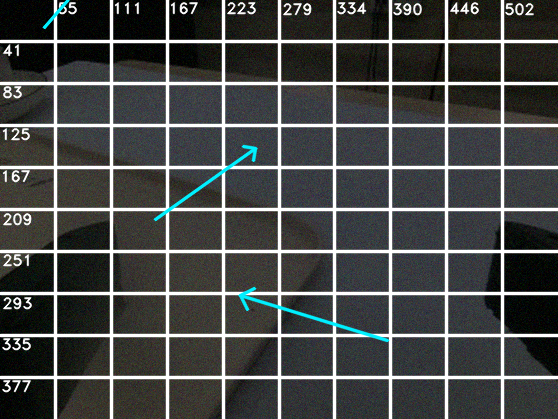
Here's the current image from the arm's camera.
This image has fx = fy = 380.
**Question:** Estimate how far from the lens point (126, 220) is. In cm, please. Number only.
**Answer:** 26.7

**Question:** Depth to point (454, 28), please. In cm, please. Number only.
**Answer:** 124.0

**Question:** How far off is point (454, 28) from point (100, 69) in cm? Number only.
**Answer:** 112.8

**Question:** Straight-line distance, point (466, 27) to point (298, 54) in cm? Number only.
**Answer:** 59.2

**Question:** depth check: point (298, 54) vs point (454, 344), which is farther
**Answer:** point (298, 54)

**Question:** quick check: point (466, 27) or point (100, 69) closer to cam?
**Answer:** point (100, 69)

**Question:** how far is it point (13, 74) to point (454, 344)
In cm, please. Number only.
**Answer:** 57.6

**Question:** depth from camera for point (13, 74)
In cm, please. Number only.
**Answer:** 48.0

